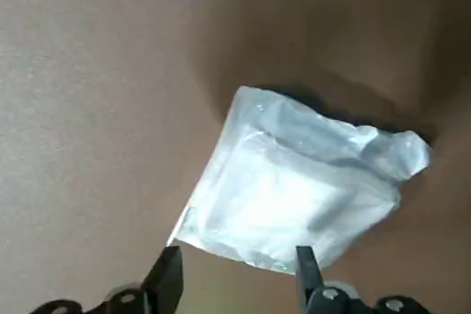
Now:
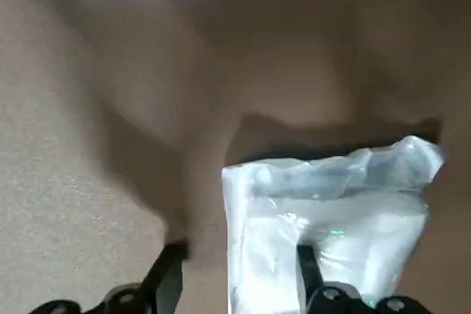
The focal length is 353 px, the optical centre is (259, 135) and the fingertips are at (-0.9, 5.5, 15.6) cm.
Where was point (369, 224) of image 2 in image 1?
[344, 195]
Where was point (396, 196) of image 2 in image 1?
[377, 179]
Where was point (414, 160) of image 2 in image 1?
[405, 153]
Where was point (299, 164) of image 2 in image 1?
[312, 114]
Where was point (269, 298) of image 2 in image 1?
[223, 231]
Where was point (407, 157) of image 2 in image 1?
[401, 148]
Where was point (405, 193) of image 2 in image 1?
[385, 179]
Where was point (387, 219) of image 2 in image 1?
[362, 195]
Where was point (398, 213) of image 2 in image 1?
[373, 194]
